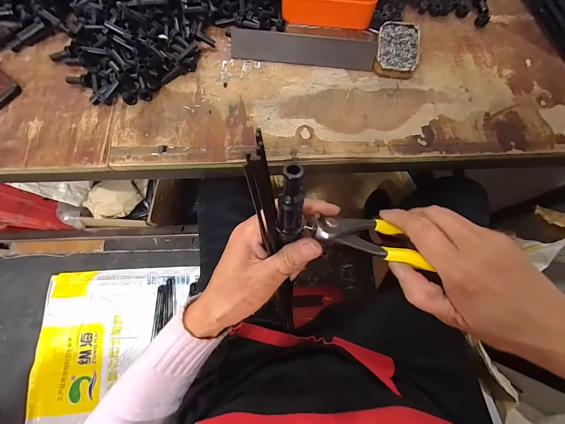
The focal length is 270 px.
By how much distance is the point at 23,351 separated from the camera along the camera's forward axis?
989 mm

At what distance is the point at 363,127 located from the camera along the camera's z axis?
39.1cm

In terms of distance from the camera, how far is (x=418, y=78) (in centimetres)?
40.9

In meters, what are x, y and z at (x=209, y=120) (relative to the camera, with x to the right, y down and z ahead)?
(-0.107, -0.133, 0.396)

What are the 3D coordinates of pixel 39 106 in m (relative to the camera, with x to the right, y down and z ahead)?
(-0.356, -0.155, 0.398)

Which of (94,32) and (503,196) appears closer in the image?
(94,32)

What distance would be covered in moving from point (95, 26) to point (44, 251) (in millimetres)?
996

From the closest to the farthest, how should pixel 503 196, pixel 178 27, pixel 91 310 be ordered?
pixel 178 27
pixel 503 196
pixel 91 310

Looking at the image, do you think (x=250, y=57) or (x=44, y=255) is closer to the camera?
(x=250, y=57)

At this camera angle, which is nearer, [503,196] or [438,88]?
[438,88]

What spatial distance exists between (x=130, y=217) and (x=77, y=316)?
0.473 metres

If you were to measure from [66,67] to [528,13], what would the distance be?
0.724 meters

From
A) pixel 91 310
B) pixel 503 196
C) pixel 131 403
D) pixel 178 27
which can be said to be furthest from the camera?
pixel 91 310

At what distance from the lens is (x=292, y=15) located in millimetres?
430

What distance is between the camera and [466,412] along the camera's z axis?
38.9cm

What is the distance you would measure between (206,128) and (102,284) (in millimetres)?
933

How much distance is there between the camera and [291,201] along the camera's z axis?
7.34 inches

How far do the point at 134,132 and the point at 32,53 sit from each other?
22.1 cm

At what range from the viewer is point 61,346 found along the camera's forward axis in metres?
0.958

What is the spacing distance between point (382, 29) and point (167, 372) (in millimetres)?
514

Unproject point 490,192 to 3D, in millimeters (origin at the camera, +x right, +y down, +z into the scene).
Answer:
(572, -53, 743)

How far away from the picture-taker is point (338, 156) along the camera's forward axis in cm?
38.1

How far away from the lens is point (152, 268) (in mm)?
1066
